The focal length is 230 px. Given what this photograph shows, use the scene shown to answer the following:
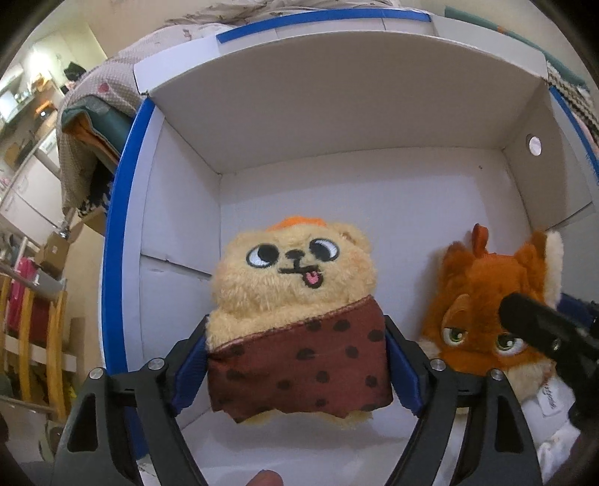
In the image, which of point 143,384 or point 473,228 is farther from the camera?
point 473,228

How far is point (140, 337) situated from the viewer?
0.341ft

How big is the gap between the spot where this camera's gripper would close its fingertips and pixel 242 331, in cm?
4.8

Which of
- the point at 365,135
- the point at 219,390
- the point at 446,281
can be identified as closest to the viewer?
the point at 219,390

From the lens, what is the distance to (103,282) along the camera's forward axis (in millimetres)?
86

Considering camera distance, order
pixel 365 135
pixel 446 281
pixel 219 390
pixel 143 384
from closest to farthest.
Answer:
pixel 143 384 → pixel 219 390 → pixel 446 281 → pixel 365 135

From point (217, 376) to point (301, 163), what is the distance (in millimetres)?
180

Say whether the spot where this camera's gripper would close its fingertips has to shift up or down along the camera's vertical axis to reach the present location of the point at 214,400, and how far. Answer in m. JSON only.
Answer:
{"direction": "down", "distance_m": 0.028}

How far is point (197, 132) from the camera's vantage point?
14.7 centimetres

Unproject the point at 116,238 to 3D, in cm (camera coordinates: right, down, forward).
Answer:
(-9.9, -0.9, 9.7)

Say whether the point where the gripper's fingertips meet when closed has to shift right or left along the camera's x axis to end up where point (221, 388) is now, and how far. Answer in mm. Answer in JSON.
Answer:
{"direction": "left", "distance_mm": 31}

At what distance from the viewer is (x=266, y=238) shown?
4.05 inches

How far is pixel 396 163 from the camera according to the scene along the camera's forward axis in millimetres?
181

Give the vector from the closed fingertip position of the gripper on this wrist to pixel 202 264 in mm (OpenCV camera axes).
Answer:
(-80, -27, 54)

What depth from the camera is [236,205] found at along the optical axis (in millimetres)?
202

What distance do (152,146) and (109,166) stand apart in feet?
1.123

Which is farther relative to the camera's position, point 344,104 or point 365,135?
point 365,135

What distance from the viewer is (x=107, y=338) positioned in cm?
8.1

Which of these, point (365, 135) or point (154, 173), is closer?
point (154, 173)

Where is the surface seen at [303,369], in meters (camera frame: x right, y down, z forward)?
(0.002, 0.045, 0.083)

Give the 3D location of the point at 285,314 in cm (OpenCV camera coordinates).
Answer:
(-0.5, 2.3, 8.9)

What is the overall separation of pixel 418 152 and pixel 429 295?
0.427 feet

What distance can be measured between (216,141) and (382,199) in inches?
5.63

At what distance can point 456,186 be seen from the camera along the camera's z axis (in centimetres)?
16.6

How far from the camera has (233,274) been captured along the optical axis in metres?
0.095

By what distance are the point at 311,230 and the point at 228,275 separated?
4.1 centimetres

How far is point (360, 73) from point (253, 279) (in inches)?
5.44
